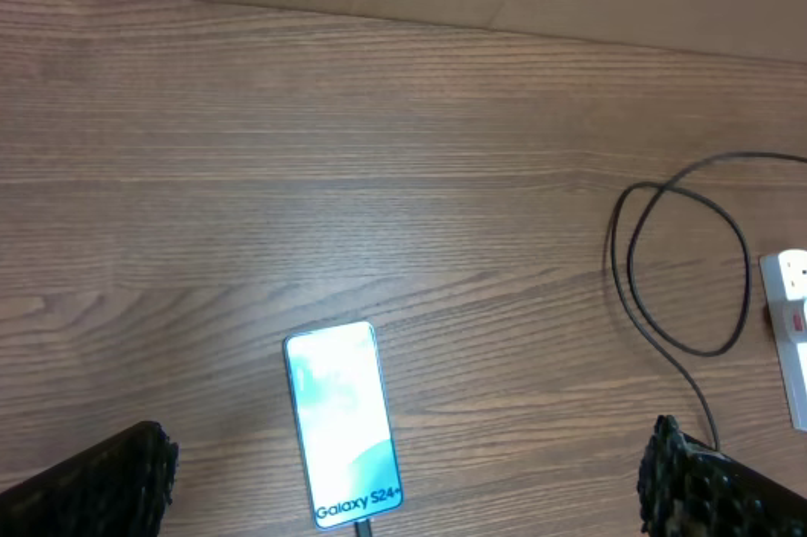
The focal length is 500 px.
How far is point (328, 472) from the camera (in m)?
0.403
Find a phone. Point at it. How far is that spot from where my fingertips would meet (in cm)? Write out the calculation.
Where the fingertips would meet: at (409, 451), depth: about 9.5 cm
Phone: at (330, 356), depth: about 41.5 cm
Ahead = object depth - fingertip depth = 41.5 - 9.5 = 32.0 cm
Right of the fingertips: about -7.0 cm
Down from the fingertips: about 3.4 cm
Straight-line distance = sqrt(ahead^2 + right^2 + down^2) = sqrt(32.0^2 + (-7.0)^2 + 3.4^2) = 32.9 cm
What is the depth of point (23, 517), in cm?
6.2
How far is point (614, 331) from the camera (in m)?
0.513
